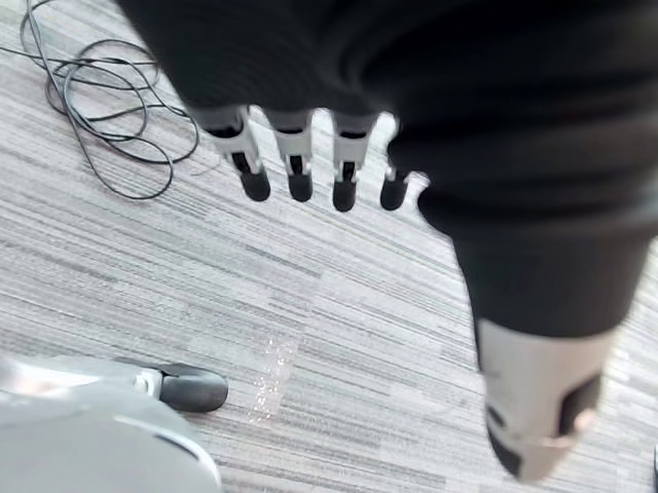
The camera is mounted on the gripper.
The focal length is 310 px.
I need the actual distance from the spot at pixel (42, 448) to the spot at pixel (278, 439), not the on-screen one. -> approx. 48.5 centimeters
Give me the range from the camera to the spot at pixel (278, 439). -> approx. 56.6 centimeters
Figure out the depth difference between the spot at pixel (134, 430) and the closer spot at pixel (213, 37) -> approx. 12.9 centimeters
